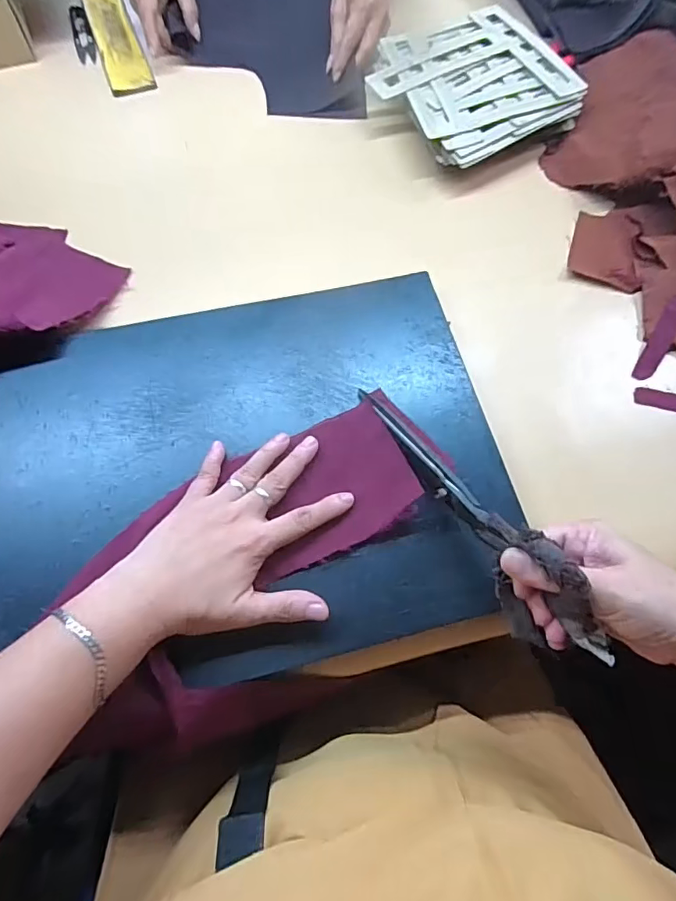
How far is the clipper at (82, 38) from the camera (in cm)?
59.6
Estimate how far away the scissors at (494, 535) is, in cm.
34.0
